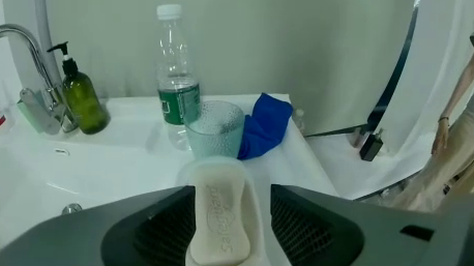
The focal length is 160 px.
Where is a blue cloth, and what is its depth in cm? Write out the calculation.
Position in the image: (267, 121)
Edge pixels: (254, 158), (275, 98)
Size in the image = √((275 - 254)² + (158 - 98)²) = 64 px
True size ≈ 12.3 cm
Distance = focal length · true size / size in the image = 160 · 12.3 / 64 = 30.8 cm
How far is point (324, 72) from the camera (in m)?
0.567
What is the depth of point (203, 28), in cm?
42.8
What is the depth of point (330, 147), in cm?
72.3
